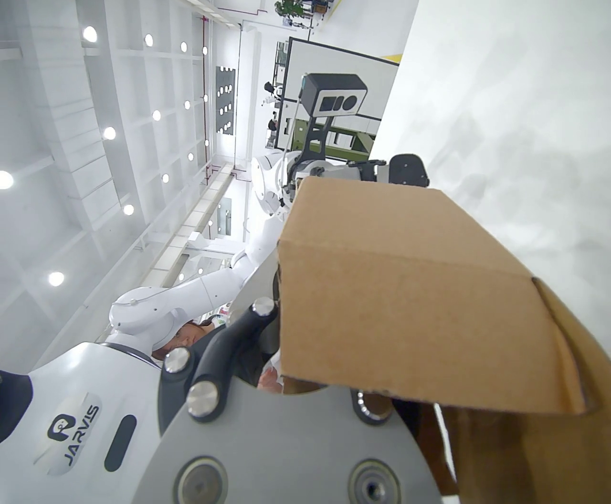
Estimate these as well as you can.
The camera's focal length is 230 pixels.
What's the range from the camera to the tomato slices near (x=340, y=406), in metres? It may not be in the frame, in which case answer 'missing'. missing
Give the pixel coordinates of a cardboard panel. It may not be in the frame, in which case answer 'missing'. (x=401, y=306)
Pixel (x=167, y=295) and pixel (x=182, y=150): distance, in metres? 6.12m.
